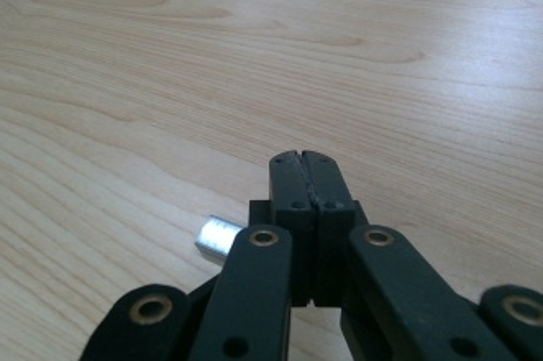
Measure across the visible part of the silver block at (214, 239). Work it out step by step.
Real size ~ 1.5 cm
Edge pixels: (206, 256), (225, 220)
Size in pixels = sqrt((225 - 206)**2 + (256 - 220)**2) = 41 px
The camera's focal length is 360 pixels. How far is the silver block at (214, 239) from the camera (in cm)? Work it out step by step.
Depth = focal length * real size / size in pixels = 360 * 1.5 / 41 = 13.2 cm
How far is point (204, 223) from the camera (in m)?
0.141
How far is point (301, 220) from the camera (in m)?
0.078
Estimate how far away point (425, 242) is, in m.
0.128
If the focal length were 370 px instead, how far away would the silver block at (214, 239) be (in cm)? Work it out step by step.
Depth = focal length * real size / size in pixels = 370 * 1.5 / 41 = 13.5 cm
